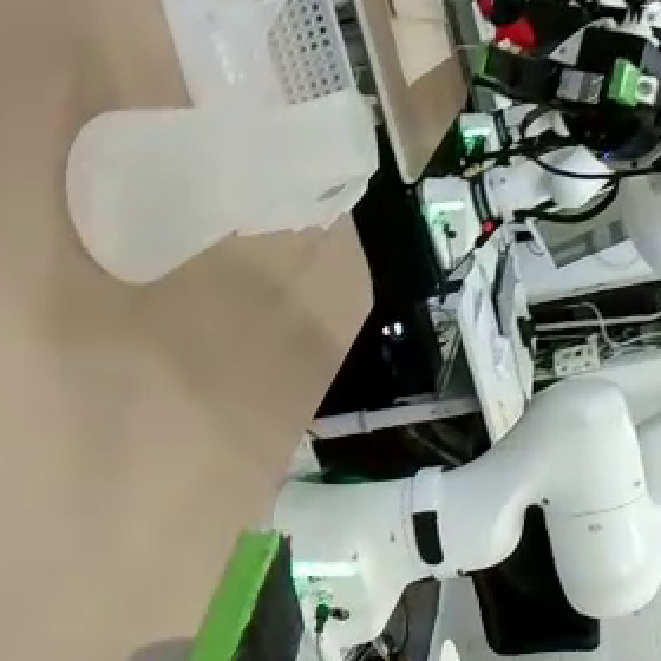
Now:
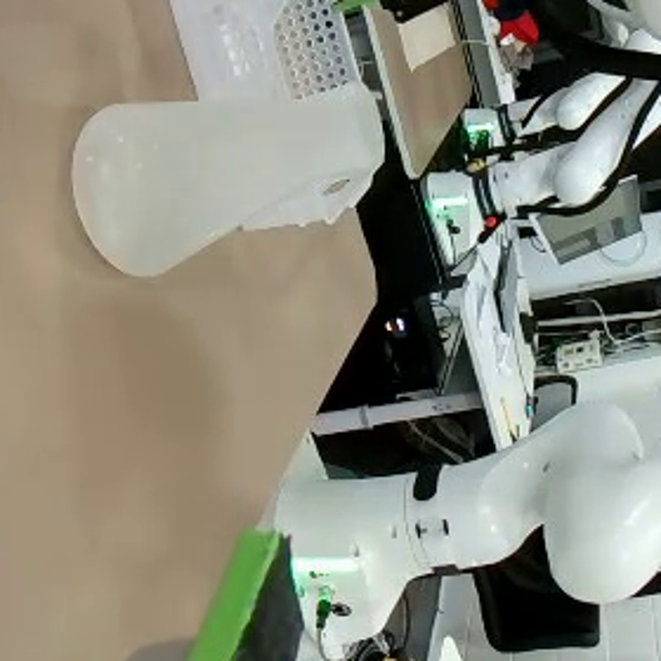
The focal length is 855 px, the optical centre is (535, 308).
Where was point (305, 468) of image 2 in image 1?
[303, 472]
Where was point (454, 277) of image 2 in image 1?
[451, 281]
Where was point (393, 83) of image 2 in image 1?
[388, 89]
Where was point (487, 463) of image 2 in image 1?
[485, 467]
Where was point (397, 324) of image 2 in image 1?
[395, 329]
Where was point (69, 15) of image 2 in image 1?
[64, 22]
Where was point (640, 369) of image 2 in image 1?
[639, 372]
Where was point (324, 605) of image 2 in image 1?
[322, 609]
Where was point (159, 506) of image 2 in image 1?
[155, 511]
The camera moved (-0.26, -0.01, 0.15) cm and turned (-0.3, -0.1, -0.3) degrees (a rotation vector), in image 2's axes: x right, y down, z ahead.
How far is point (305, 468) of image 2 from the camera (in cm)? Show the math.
Match in image 1: (303, 472)
Lens distortion: too large to triangulate
Depth ≈ 93.7 cm
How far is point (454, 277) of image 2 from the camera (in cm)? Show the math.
Match in image 1: (451, 281)
Lens distortion: small
Corrected for the turn = (451, 281) rotated by (0.3, 0.1, 0.3) degrees = (453, 276)
Shift in x = 453 - 454 = -1 px, too small to triangulate
Depth ≈ 201.8 cm
